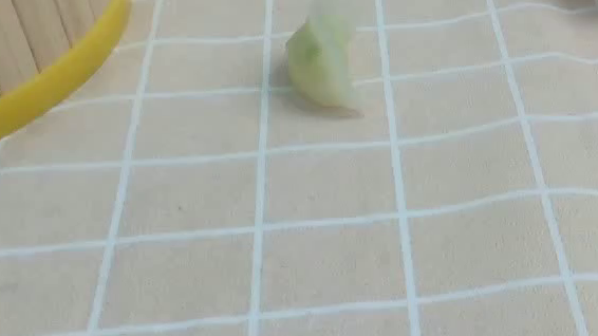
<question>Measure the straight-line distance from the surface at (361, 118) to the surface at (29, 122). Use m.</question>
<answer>0.126 m.</answer>
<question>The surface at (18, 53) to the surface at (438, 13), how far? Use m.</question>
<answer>0.168 m.</answer>
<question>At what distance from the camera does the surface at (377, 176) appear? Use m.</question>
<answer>0.332 m.</answer>
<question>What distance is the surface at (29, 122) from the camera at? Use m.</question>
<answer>0.382 m.</answer>
